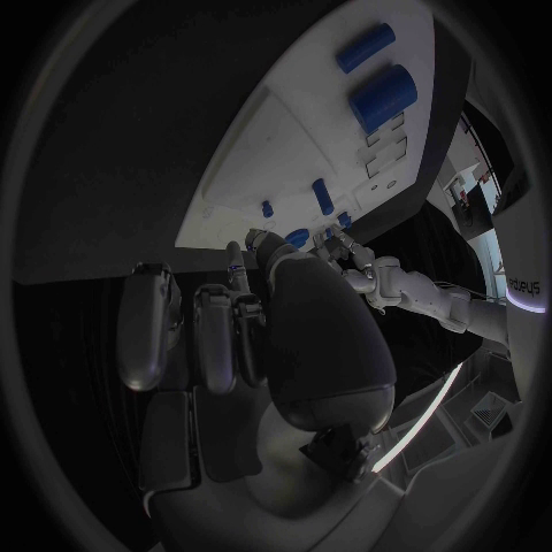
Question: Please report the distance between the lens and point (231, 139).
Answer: 4.2 in

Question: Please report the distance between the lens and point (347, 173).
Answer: 7.8 in

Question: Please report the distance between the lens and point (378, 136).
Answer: 5.0 in

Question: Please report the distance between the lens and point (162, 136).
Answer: 3.4 in

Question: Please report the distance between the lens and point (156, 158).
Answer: 3.9 in

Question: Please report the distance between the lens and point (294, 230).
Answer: 12.7 in

